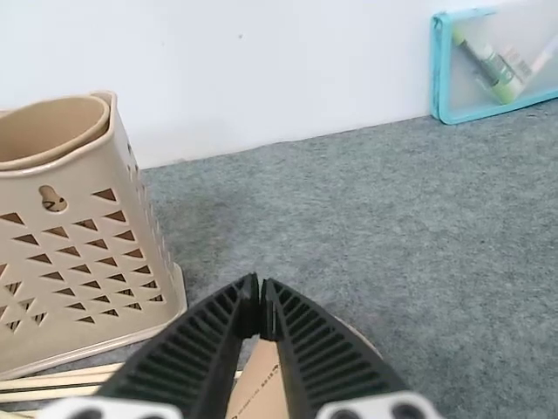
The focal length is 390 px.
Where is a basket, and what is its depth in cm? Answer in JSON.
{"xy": [78, 262], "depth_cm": 24.8}
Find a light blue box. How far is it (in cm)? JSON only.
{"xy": [496, 61], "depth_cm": 48.5}
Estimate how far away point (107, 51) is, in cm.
40.9
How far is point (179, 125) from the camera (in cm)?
47.3
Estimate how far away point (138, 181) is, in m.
0.256
